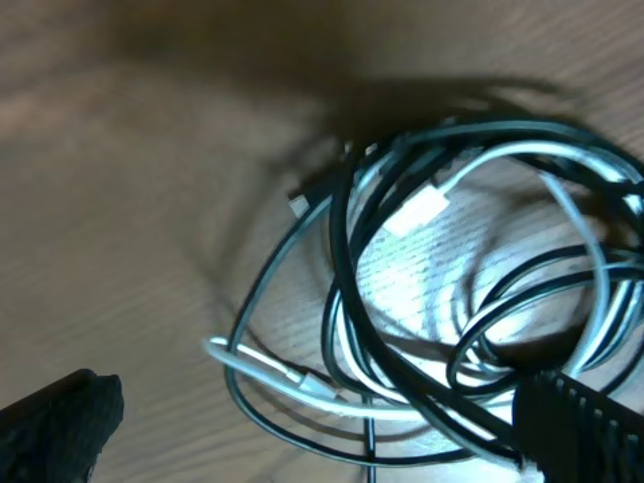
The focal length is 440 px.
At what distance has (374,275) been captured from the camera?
18.9cm

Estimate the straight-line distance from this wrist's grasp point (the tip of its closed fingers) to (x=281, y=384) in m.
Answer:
0.114

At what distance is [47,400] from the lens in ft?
0.243

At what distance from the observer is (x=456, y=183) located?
175 mm

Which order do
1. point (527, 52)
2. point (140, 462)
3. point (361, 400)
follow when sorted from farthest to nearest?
point (140, 462)
point (361, 400)
point (527, 52)

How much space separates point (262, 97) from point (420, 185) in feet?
0.227

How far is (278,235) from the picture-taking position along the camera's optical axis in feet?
0.604

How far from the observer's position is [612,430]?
0.222 ft

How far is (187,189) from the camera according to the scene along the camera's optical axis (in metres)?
0.179

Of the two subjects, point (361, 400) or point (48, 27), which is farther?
point (361, 400)

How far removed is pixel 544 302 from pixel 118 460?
228mm

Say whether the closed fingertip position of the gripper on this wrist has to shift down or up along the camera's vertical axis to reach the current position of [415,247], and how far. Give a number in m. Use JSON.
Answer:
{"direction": "up", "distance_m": 0.031}

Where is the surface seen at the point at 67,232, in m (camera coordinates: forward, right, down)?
(0.186, -0.110, -0.004)

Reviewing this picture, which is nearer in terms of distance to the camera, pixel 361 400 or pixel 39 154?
pixel 39 154

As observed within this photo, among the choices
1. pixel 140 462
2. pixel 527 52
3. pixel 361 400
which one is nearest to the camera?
pixel 527 52

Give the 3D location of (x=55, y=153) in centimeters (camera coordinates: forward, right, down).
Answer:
(17.5, -10.8, -3.6)

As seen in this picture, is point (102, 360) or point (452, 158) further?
point (102, 360)

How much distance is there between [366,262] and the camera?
188mm

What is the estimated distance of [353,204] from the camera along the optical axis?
169mm

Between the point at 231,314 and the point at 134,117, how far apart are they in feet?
0.302

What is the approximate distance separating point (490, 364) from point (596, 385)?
0.054 meters

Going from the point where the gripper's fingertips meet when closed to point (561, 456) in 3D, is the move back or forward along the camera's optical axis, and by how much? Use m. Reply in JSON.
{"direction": "back", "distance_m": 0.019}

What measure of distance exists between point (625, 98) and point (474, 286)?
0.092m

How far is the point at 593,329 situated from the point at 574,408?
0.414 ft

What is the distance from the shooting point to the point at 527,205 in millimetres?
178

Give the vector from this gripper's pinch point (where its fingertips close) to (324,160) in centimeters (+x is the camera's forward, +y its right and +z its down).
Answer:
(7.8, 0.2, -6.6)

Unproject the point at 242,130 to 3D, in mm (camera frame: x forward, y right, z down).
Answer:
(170, -31, -43)
